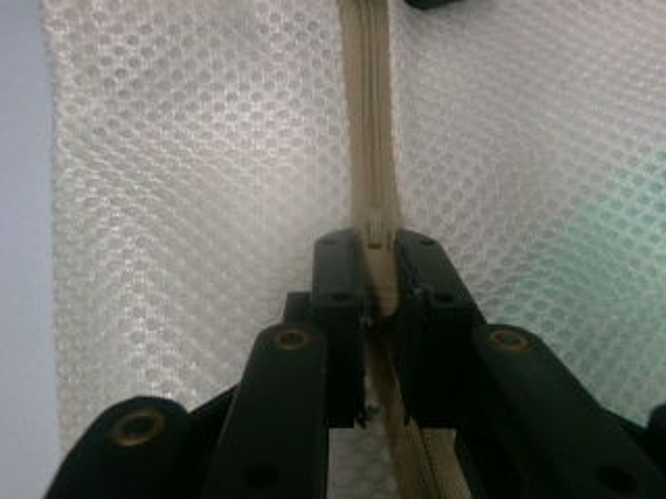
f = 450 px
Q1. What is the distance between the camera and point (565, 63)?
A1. 5.2 inches

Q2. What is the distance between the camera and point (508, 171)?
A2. 4.9 inches

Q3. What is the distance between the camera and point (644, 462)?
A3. 1.9 inches

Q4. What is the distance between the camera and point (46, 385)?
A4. 4.4 inches

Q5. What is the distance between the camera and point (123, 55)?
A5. 4.6 inches

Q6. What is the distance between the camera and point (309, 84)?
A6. 4.7 inches

